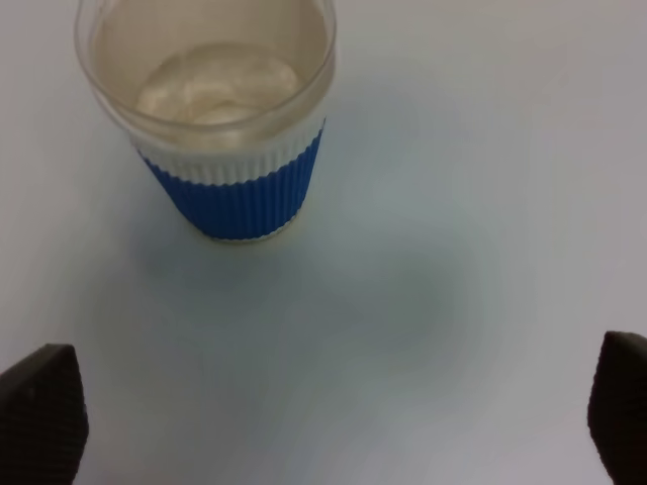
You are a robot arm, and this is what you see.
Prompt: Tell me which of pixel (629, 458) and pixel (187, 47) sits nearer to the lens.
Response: pixel (629, 458)

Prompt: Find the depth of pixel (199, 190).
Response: 20.3 cm

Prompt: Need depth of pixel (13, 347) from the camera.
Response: 22.9 cm

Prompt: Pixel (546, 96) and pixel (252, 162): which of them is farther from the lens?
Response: pixel (546, 96)

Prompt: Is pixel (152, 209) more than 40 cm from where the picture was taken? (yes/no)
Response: no

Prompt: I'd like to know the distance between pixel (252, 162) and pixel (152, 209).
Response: 8.8 cm

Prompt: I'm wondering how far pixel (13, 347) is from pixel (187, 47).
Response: 12.7 cm

